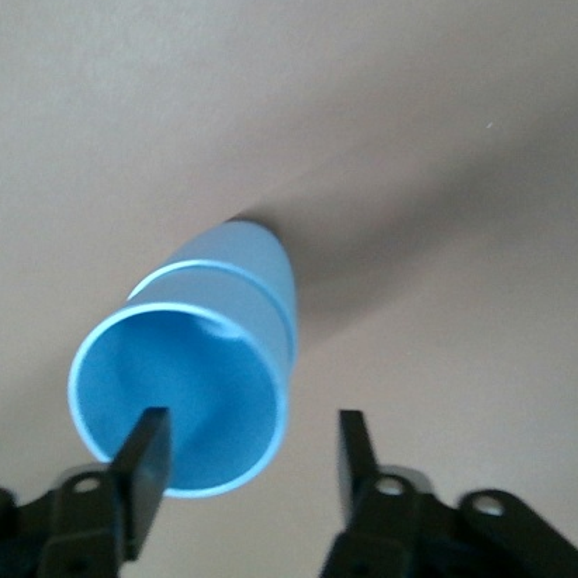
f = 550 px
Left or right: where is the cup relative to the jaws? -> left
Along the direction of approach, how far does the cup lie ahead of the tips? -> approx. 12.3 centimeters
